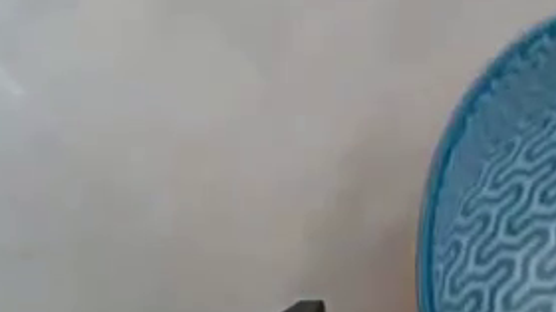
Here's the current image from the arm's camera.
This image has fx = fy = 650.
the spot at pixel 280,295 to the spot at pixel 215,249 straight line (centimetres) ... 2.2
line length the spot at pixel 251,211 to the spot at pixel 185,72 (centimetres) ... 4.9
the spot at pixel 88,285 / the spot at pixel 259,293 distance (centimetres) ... 4.3
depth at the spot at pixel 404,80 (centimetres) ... 20.9
